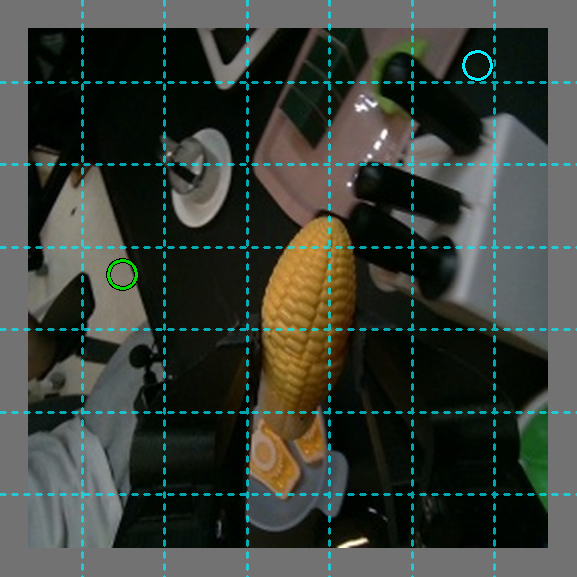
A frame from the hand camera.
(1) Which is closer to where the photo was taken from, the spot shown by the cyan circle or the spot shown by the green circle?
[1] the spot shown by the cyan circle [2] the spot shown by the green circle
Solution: [1] the spot shown by the cyan circle
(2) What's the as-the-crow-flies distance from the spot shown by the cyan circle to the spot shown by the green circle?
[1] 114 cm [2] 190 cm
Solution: [2] 190 cm
